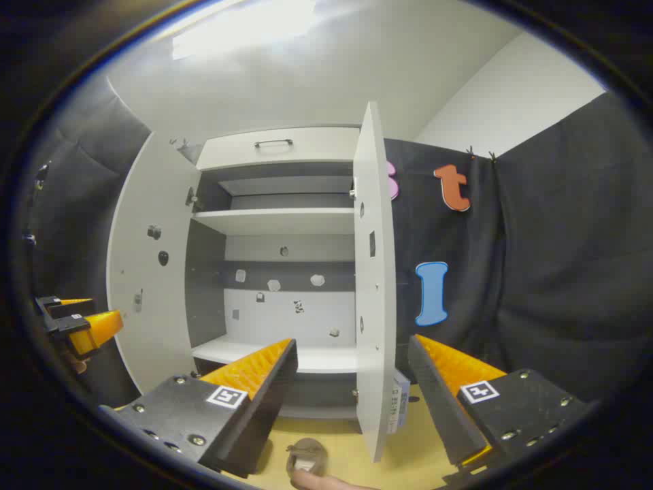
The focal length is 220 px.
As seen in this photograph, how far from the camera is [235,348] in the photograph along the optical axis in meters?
0.61

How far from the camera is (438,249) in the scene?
838 mm

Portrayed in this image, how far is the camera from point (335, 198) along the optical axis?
83.1 centimetres

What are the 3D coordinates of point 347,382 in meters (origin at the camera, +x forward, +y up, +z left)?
(0.651, -0.572, -0.064)

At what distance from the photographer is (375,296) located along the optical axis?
0.945 feet

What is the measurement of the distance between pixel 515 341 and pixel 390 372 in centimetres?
94.7

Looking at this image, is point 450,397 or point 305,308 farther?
point 305,308

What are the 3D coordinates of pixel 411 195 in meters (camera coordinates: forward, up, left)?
(0.874, 0.246, -0.366)

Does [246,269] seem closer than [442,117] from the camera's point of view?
Yes

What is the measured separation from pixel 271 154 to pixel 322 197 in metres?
0.31

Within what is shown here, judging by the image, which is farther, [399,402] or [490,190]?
[490,190]

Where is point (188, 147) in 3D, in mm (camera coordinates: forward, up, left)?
(928, 612, 787)

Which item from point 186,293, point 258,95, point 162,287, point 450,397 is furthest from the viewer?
point 258,95

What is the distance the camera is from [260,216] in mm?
597

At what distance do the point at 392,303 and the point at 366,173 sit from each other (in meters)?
0.26

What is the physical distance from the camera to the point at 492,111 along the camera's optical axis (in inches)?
36.90

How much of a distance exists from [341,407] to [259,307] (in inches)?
19.59

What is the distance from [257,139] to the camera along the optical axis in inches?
23.30

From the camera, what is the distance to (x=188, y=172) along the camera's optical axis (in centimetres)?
49.9

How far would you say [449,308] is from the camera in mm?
797

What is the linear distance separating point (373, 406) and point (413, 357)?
0.25m

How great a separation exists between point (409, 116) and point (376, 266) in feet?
7.57

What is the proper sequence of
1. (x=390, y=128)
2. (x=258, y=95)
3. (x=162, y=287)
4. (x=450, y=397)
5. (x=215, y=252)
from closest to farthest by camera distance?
(x=450, y=397) → (x=162, y=287) → (x=215, y=252) → (x=258, y=95) → (x=390, y=128)
